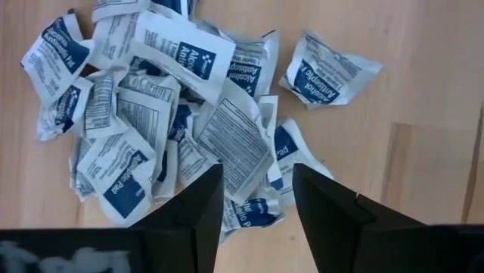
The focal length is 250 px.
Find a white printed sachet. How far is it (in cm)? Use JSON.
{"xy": [328, 75], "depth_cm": 13.5}
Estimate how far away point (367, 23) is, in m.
0.135
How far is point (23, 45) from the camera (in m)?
0.156
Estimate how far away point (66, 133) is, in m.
0.154
